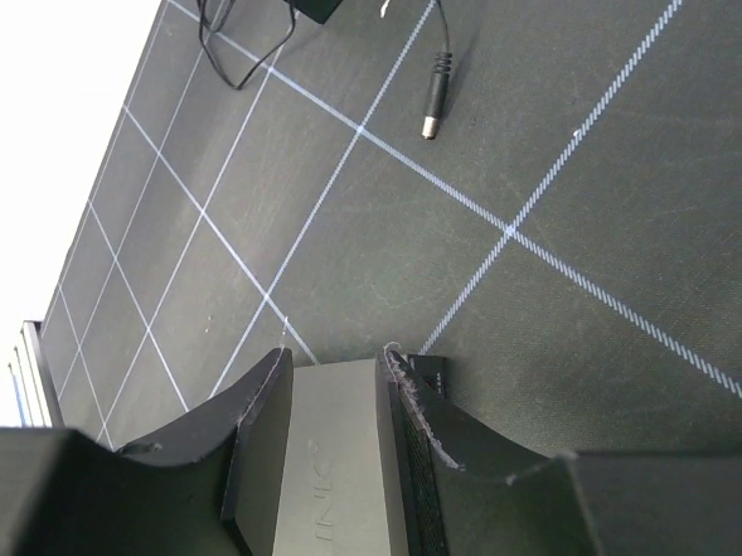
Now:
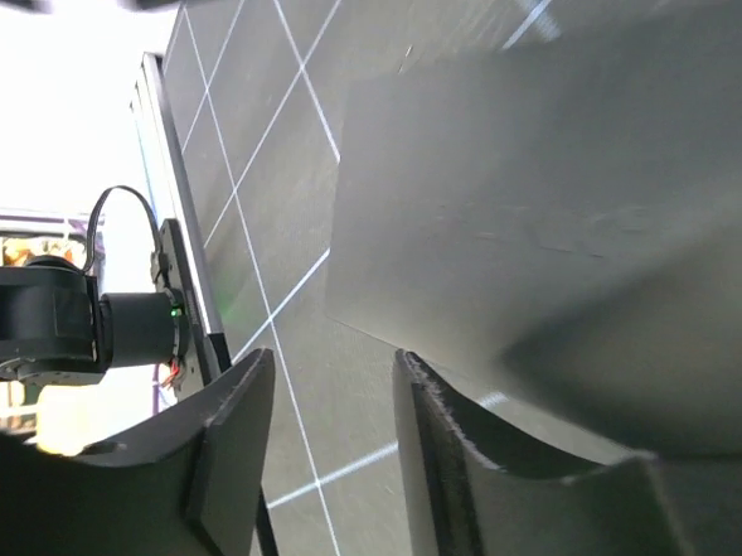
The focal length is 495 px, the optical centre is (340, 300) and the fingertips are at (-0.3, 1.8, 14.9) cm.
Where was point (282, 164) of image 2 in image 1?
[140, 398]
